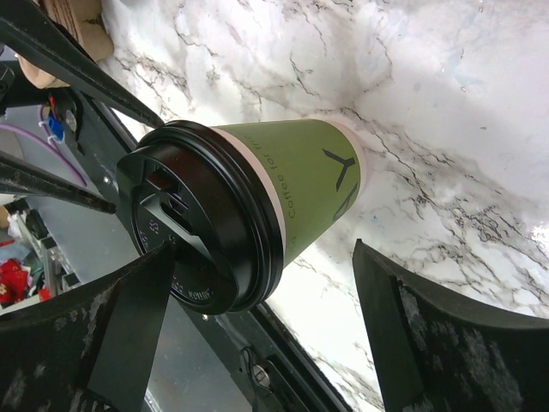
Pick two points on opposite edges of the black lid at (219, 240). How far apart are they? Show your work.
Physical span ≈ 8.5 cm
Edges: (142, 140), (264, 298)
Span in the image = sqrt((264 - 142)^2 + (298 - 140)^2) = 200 px
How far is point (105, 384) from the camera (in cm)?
8.9
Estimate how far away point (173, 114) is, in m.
0.33
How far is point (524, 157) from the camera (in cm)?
15.5
